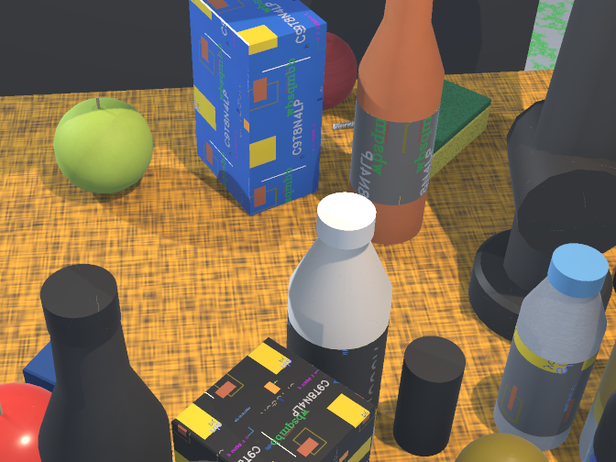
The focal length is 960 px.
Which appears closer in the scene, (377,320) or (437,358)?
(377,320)

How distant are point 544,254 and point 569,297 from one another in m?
0.11

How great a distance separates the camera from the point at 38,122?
0.85 m

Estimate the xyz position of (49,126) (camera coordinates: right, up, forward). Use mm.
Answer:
(-230, 94, 844)

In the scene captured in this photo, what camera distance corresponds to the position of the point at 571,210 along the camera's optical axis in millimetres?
591

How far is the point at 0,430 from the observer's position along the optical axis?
1.679 feet

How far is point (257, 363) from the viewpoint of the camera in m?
0.50

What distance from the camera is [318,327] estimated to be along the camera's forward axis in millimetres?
508

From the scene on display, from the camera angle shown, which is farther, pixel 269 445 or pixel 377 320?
pixel 377 320

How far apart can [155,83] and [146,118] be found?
0.921 feet

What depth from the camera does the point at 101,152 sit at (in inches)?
28.63

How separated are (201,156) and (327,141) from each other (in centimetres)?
11.3

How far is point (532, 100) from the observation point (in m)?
0.90

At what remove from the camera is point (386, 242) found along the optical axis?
741mm

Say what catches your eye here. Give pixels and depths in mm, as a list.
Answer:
- box (258, 96): 690 mm
- bottle (342, 298): 499 mm
- cylinder (428, 395): 558 mm

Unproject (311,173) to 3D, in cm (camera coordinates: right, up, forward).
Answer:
(0.3, 4.6, 77.0)

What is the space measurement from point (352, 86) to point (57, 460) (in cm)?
51.8

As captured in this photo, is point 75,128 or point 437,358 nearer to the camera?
point 437,358
